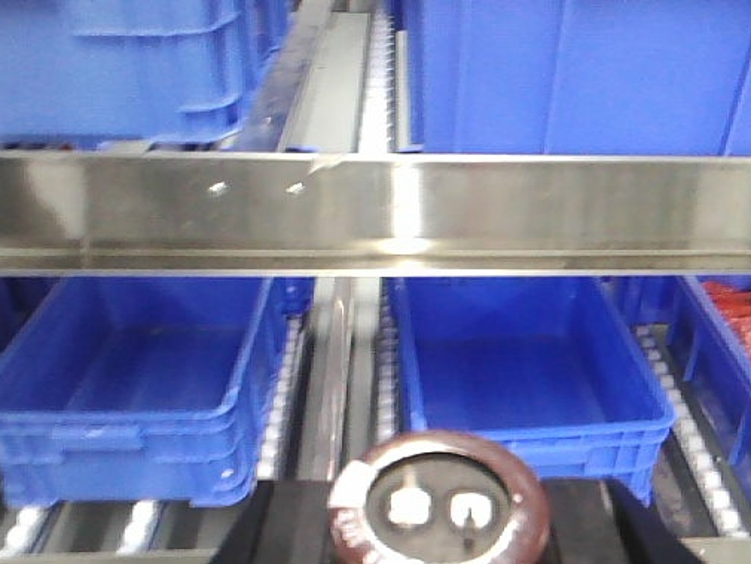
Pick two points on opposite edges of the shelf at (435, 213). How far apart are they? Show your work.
Real span ≈ 9.3 cm
Opposite edges: (435, 156), (435, 271)
Span in pixels = 271 - 156 = 115 px
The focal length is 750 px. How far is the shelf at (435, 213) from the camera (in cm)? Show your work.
Depth = focal length · real span / span in pixels = 750 · 9.3 / 115 = 60.7 cm
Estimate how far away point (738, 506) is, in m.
1.036
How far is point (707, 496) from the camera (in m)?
1.052
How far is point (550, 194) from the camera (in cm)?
57.9
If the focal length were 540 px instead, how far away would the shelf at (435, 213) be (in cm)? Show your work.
Depth = focal length · real span / span in pixels = 540 · 9.3 / 115 = 43.7 cm
